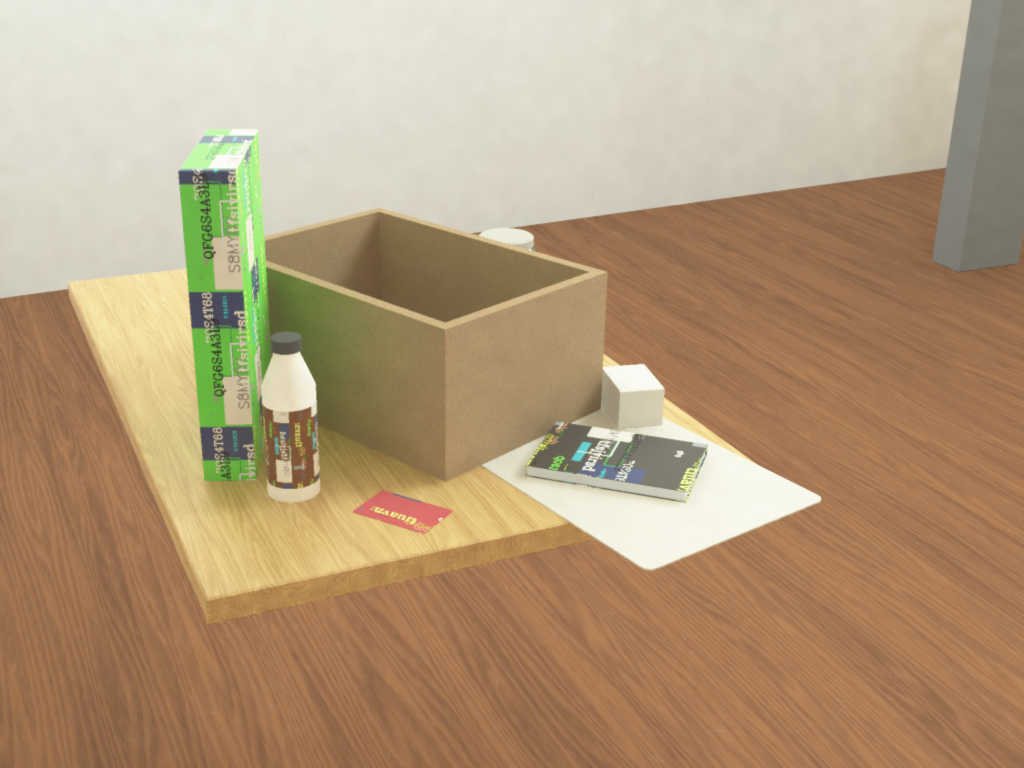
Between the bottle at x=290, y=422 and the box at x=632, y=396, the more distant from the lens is the box.
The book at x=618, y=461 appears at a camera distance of 137 centimeters.
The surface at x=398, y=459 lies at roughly 139 centimeters from the camera.
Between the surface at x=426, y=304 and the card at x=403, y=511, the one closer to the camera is the card at x=403, y=511.
